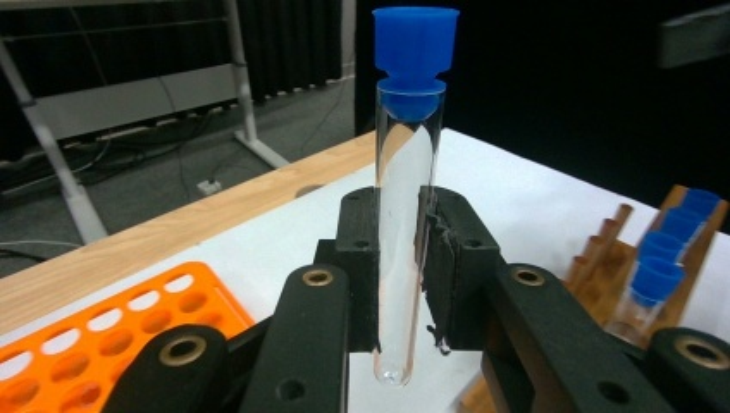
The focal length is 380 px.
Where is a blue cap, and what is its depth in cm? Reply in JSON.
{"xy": [660, 274], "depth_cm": 16.3}
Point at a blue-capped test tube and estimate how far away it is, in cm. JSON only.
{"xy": [414, 30], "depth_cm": 5.7}
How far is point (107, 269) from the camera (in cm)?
35.0
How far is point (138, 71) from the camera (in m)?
1.69
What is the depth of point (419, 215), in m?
0.08
